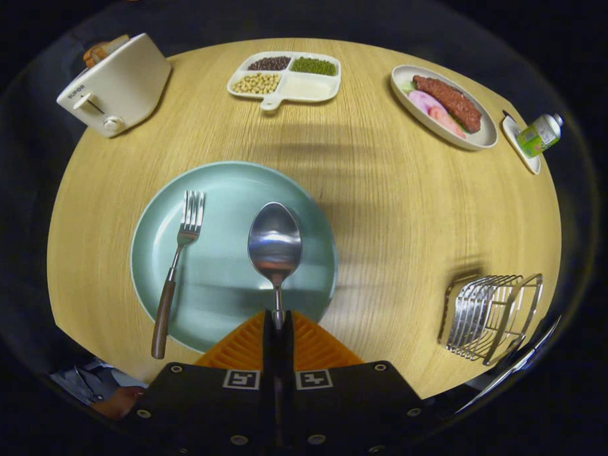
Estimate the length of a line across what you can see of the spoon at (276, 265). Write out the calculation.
True size ~ 3.1 cm
Endpoints: (254, 265), (297, 265)
Size in pixels = 297 - 254 = 43 px
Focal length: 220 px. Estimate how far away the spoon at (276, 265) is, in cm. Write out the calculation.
Distance from the camera = focal length * true size / size in pixels = 220 * 3.1 / 43 = 15.9 cm
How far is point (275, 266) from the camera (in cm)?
15.4
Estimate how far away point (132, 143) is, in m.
0.265
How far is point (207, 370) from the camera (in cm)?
6.5
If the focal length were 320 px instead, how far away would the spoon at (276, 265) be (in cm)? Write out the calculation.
Distance from the camera = focal length * true size / size in pixels = 320 * 3.1 / 43 = 23.1 cm
